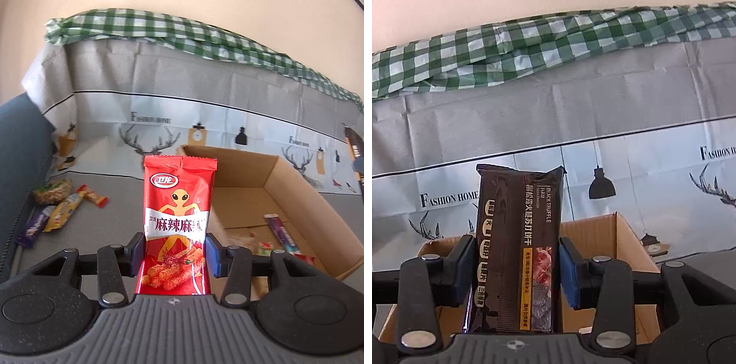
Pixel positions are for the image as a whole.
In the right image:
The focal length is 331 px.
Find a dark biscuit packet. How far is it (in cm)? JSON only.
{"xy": [520, 246], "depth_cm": 12.1}
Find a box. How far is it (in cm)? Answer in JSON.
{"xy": [608, 224], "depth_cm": 45.0}
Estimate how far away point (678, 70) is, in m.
0.654
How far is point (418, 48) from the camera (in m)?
0.713
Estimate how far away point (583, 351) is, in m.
0.054
